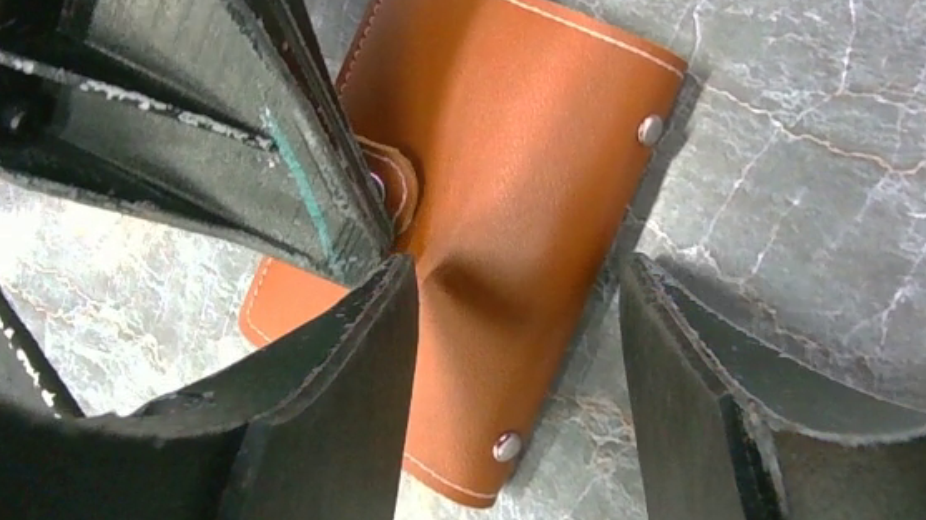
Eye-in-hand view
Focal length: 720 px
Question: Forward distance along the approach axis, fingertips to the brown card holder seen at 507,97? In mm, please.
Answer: Roughly 30 millimeters ahead of the tips.

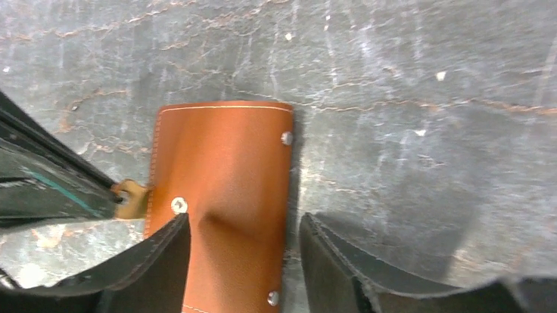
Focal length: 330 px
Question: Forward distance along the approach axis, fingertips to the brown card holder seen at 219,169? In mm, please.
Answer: Roughly 22 millimeters ahead of the tips.

